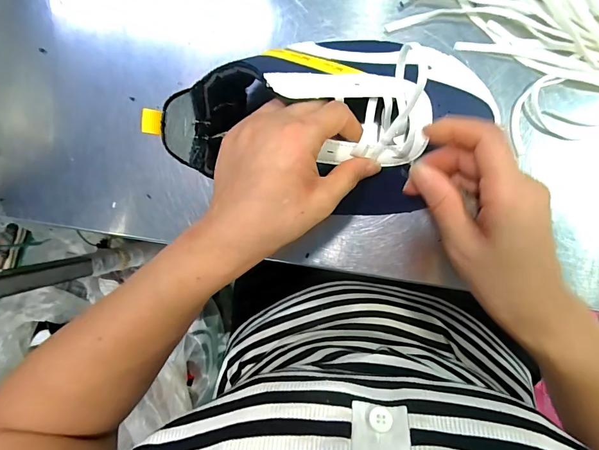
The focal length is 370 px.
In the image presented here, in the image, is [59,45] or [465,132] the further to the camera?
[59,45]

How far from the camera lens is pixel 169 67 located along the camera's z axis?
1.174 ft

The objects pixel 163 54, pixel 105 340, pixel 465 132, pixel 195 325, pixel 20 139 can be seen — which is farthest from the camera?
pixel 195 325

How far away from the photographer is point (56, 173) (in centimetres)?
39.2

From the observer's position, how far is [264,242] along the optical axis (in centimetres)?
23.4

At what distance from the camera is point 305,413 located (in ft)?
0.596

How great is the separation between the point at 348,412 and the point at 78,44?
40.5cm

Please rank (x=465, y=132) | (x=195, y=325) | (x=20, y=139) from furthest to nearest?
(x=195, y=325) → (x=20, y=139) → (x=465, y=132)

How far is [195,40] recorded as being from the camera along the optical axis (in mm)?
348

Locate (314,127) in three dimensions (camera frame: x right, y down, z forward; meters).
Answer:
(0.010, -0.061, 0.230)

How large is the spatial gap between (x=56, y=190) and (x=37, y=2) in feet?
0.608

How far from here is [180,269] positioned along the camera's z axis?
0.236 m

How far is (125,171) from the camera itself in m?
0.372

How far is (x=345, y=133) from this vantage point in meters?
0.256

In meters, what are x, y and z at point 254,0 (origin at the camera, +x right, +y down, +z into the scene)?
(-0.039, -0.202, 0.336)

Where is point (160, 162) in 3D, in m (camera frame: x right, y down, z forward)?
(-0.130, -0.059, 0.361)

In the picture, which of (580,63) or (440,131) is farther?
(580,63)

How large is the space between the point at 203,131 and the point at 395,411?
0.759ft

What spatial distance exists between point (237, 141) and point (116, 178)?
189 millimetres

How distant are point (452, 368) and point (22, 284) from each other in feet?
1.852

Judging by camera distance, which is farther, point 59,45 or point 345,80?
point 59,45

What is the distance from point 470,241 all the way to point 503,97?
0.154 meters

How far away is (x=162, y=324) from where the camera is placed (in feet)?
0.835
